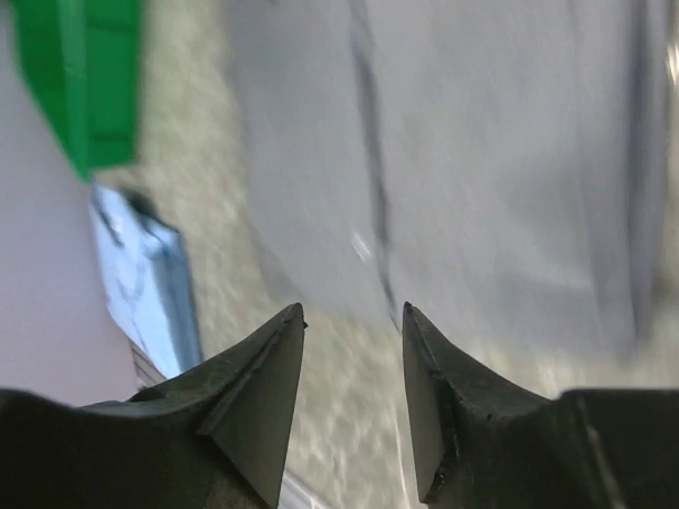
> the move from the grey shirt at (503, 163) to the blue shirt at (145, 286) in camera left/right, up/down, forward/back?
left by 32.4 cm, down by 7.5 cm and forward by 31.3 cm
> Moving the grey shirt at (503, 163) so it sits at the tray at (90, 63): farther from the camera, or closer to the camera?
farther
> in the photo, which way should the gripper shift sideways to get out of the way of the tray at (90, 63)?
right
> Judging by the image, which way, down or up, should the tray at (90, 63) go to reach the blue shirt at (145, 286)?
down
